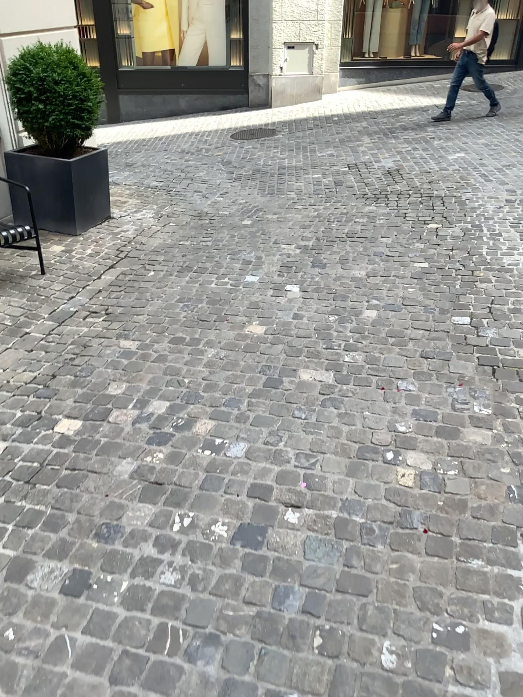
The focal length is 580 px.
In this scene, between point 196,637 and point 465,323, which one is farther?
point 465,323

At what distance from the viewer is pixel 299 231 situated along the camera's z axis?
4844 mm

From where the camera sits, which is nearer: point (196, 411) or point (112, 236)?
point (196, 411)

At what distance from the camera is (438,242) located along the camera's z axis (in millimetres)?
4414

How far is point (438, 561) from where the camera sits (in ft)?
5.90

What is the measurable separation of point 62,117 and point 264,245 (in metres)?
1.84

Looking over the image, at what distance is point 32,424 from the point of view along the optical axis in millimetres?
2547

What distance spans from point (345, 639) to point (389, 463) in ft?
2.57

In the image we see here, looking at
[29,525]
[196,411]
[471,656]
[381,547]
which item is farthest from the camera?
[196,411]

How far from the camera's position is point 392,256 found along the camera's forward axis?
166 inches

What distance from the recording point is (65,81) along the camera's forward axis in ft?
14.7

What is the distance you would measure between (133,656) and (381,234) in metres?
3.79

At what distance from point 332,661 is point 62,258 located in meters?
3.65

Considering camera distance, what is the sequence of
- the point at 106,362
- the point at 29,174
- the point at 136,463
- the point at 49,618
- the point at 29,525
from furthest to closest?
the point at 29,174
the point at 106,362
the point at 136,463
the point at 29,525
the point at 49,618

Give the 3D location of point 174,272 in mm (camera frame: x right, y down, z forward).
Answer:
(-616, -491, 4141)

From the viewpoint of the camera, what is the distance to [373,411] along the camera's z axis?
2525mm

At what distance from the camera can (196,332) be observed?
10.8ft

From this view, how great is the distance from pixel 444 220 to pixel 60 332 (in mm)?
3259

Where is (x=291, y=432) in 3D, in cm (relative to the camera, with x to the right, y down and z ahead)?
(13, 38, 242)

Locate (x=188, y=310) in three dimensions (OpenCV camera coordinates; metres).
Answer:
(-0.44, -0.19, 3.55)

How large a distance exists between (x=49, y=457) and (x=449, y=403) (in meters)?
1.71

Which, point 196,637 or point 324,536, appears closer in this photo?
point 196,637

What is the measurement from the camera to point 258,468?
2.23 metres
